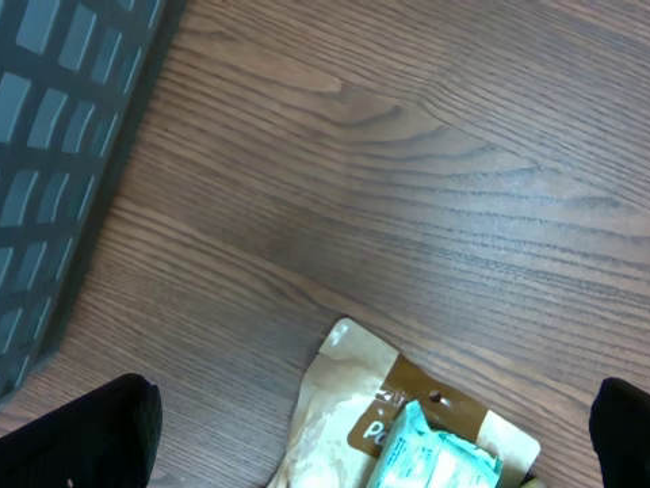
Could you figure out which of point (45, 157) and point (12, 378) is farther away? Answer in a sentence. It's point (12, 378).
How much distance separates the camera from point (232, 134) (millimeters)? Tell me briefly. Looks like 284 mm.
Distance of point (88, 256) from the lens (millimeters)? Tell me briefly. Roughly 296 mm from the viewpoint.
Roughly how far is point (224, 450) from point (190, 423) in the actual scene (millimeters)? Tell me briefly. Around 29 mm.
